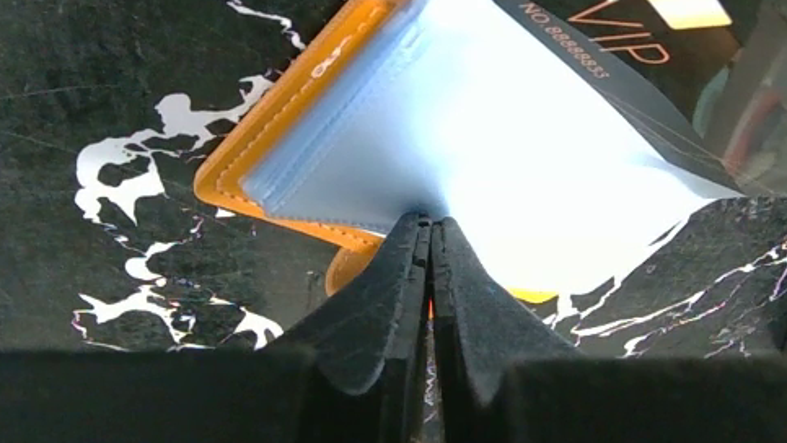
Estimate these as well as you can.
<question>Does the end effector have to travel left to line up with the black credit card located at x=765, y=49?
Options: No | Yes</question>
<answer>No</answer>
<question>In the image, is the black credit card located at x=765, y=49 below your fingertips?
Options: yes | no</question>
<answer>no</answer>
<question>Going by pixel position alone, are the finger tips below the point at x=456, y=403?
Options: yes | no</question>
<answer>no</answer>
